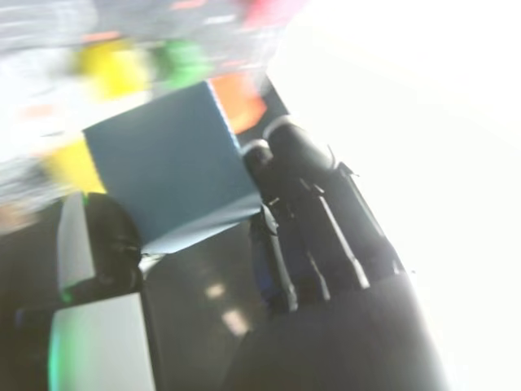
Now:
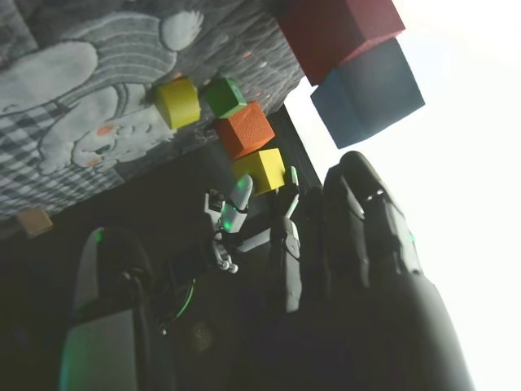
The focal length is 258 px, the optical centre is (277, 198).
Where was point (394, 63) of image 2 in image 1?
out of view
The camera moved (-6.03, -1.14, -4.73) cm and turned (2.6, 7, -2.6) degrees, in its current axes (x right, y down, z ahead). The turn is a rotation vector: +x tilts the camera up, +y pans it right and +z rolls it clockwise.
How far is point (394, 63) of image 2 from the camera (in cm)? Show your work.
Match in image 1: out of view, so can't triangulate
Depth ≈ 19.2 cm
